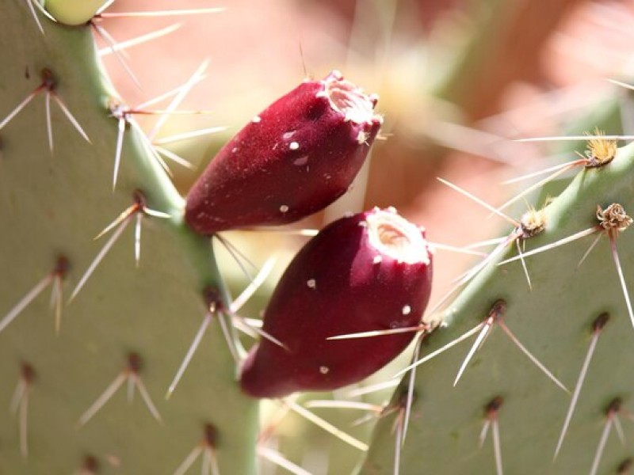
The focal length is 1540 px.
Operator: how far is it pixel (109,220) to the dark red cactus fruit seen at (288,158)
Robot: around 6.7 cm
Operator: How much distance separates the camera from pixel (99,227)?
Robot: around 43.3 cm
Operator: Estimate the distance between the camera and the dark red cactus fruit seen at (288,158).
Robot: around 38.6 cm
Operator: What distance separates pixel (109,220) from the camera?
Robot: around 42.8 cm
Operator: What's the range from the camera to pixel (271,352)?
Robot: around 41.7 cm
